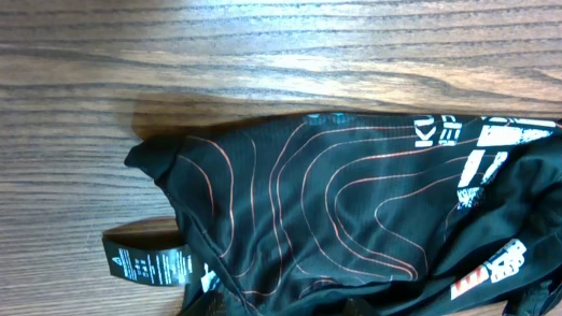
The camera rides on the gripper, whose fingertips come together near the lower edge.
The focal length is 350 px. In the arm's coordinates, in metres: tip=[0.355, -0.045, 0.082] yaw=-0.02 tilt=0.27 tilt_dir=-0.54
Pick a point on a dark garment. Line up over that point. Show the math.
Dark garment: at (410, 212)
Spot straight below the gripper: (245, 169)
Offset right in the image ≈ 0.093 m
Offset up in the image ≈ -0.042 m
Image right, in the arm's axes = (cos(yaw), sin(yaw)) = (cos(-0.02), sin(-0.02)) = (1.000, -0.020)
Image up, in the arm's axes = (-sin(yaw), cos(yaw)) = (0.020, 1.000)
Move = offset right × image right + offset up × image up = 0.093 × (1.000, -0.020) + (-0.042) × (0.020, 1.000) = (0.092, -0.044) m
Goal = tip + move = (0.355, -0.045) + (0.092, -0.044) = (0.447, -0.089) m
Distance to move = √(0.092² + (-0.044)²) = 0.102 m
Lined up to begin with (within 0.02 m)? 0.102 ≥ 0.02, so no
